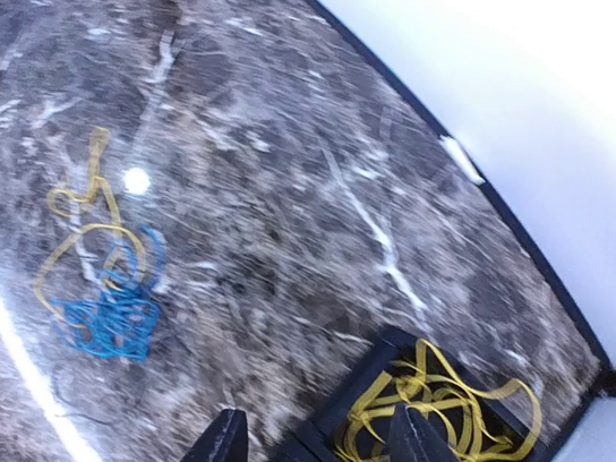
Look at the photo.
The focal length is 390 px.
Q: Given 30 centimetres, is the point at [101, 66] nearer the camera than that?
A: nope
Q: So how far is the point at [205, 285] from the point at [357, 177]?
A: 178 millimetres
